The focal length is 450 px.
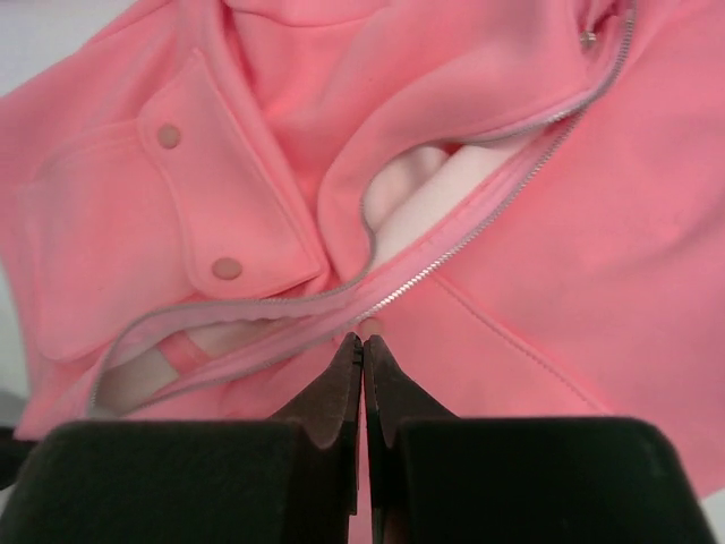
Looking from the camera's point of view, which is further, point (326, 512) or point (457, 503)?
point (326, 512)

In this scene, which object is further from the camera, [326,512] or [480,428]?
[326,512]

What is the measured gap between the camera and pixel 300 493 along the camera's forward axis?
41 mm

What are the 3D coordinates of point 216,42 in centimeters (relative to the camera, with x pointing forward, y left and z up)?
(22.0, 7.1, 11.2)

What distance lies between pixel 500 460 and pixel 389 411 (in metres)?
0.052

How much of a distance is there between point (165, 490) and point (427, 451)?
19mm

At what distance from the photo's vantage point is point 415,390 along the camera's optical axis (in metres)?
0.095

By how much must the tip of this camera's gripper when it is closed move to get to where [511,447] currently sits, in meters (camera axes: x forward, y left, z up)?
(-0.115, -0.013, 0.010)

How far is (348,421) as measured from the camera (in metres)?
0.079

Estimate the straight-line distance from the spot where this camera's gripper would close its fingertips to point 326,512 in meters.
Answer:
0.091

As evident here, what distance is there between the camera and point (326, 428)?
7.3cm

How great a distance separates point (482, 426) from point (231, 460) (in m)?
0.019

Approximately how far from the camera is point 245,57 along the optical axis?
22.7cm

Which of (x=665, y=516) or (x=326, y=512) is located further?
(x=326, y=512)

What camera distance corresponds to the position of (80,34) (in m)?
0.291

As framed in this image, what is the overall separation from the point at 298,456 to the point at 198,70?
0.754 feet

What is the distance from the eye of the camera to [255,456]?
33mm

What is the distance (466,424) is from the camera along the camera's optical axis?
0.035 metres

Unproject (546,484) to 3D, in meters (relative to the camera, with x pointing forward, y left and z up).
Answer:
(0.032, -0.013, -0.015)

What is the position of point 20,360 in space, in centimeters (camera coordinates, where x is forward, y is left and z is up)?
(29.0, 22.1, -5.8)

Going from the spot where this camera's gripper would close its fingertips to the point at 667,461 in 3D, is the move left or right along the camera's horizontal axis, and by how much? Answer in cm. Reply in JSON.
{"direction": "right", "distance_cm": 2.5}

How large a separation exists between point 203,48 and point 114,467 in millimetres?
233

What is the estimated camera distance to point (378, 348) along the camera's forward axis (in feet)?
0.418
